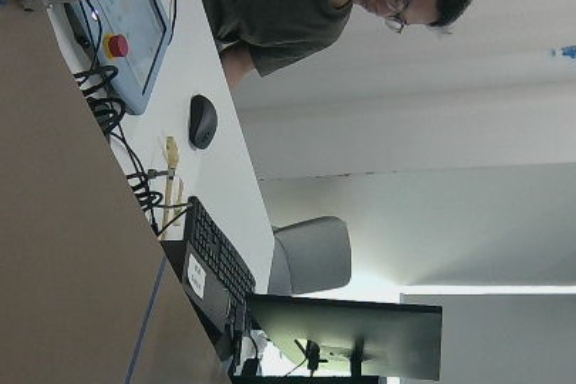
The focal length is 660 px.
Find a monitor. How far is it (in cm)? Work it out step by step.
Pixel: (363, 339)
Edge pixels: (264, 331), (440, 343)
Apparent span = √((440 - 264)² + (343 - 331)²) = 176 px
Actual span ≈ 31.2 cm
Distance from the camera = focal length · actual span / apparent span = 660 · 31.2 / 176 = 117.0 cm
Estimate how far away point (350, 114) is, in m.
2.570
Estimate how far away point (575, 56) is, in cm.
227.1
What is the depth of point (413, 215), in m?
2.553
